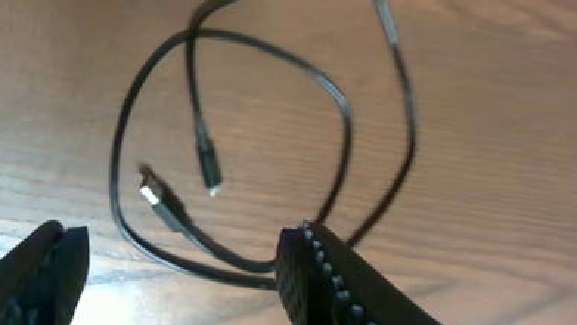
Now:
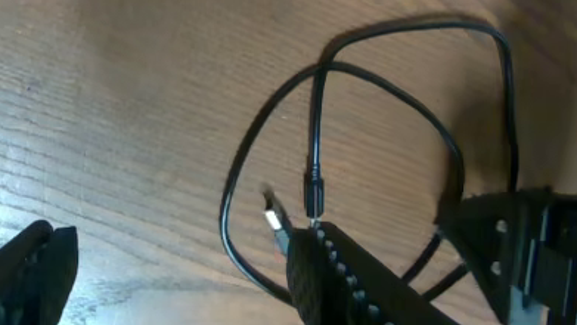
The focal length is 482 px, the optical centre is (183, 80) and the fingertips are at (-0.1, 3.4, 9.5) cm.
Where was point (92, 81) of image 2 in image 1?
out of view
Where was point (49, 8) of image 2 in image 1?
out of view
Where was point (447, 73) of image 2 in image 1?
[320, 22]
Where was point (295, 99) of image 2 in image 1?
[171, 76]
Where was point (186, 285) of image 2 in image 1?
[96, 280]
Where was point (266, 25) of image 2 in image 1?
[126, 9]
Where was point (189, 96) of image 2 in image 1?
[61, 92]
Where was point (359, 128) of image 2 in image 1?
[244, 93]
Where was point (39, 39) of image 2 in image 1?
out of view
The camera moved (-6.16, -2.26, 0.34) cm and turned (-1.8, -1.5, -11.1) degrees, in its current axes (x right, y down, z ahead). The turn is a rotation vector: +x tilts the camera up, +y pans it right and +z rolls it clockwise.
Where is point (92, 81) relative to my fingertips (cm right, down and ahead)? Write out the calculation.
Same point in image 1: out of view, so can't triangulate
Estimated depth ≈ 24.5 cm
Right of the camera = (x - centre x) · depth / focal length = (92 - 183) · 24.5 / 482 = -4.6 cm
Down from the camera = (y - centre y) · depth / focal length = (81 - 80) · 24.5 / 482 = 0.1 cm
From the fingertips = (right, down, depth) - fingertips = (-4.6, 0.1, 24.5) - (-0.1, 3.4, 9.5) = (-4.5, -3.3, 15.0) cm
Between the fingers? no
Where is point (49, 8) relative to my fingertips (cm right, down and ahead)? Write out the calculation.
Same point in image 1: out of view, so can't triangulate
Estimated depth ≈ 23.7 cm
Right of the camera = (x - centre x) · depth / focal length = (49 - 183) · 23.7 / 482 = -6.6 cm
Down from the camera = (y - centre y) · depth / focal length = (8 - 80) · 23.7 / 482 = -3.5 cm
From the fingertips = (right, down, depth) - fingertips = (-6.6, -3.5, 23.7) - (-0.1, 3.4, 9.5) = (-6.5, -6.9, 14.2) cm
Between the fingers? no
